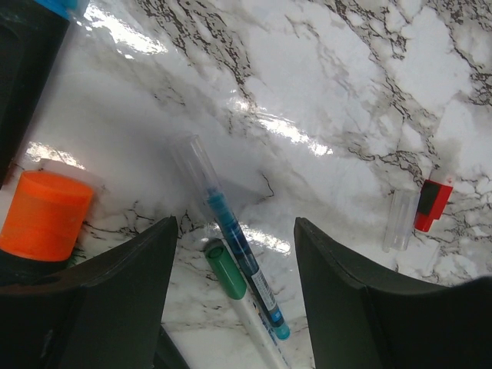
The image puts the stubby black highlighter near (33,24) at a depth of 10 cm.
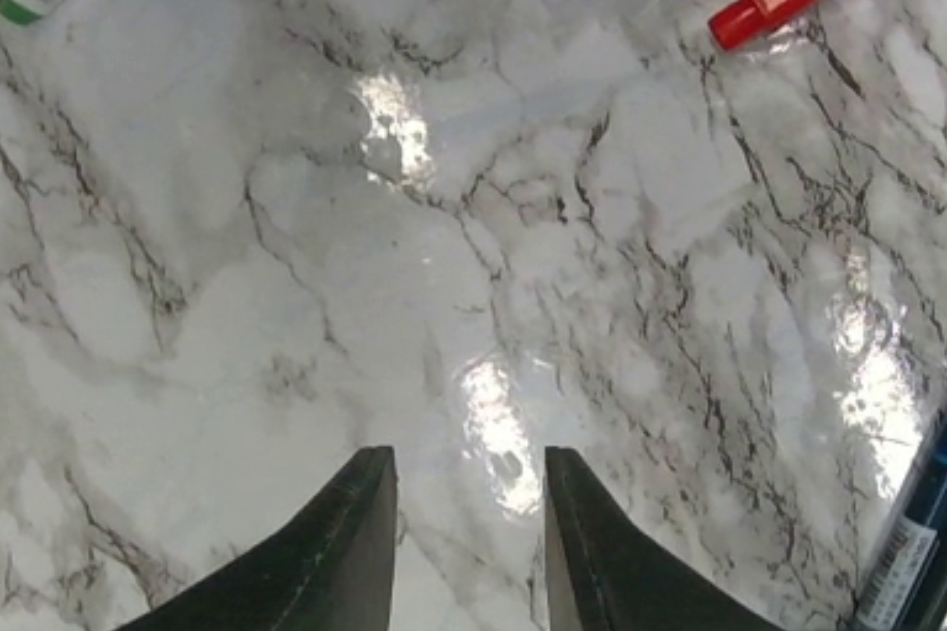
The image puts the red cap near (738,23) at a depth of 22 cm.
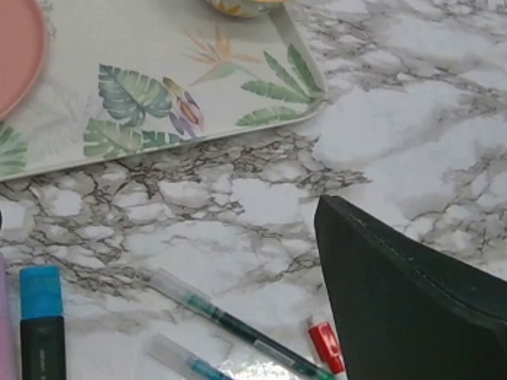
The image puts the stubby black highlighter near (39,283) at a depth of 37 cm.
